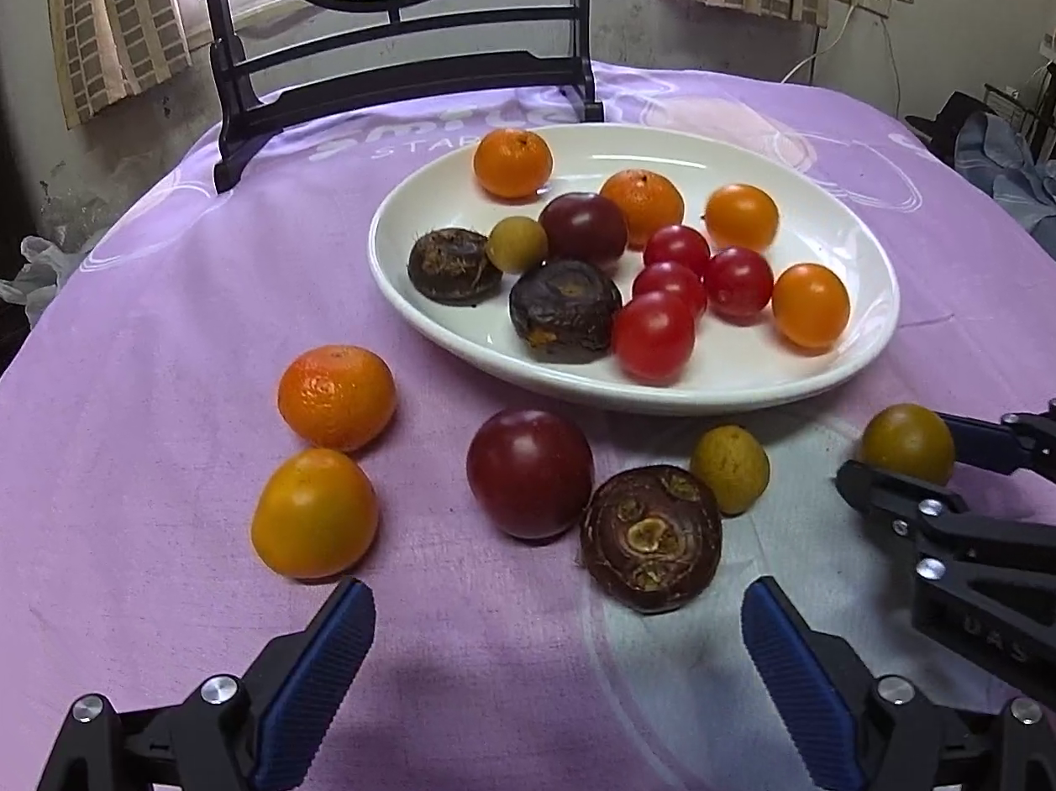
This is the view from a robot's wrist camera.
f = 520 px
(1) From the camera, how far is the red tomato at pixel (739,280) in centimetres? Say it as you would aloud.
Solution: twenty centimetres
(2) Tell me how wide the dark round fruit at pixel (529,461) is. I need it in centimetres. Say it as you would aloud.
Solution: four centimetres
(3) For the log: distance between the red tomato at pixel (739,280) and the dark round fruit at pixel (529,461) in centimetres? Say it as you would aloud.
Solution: twelve centimetres
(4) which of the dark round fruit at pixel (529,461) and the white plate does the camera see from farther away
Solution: the white plate
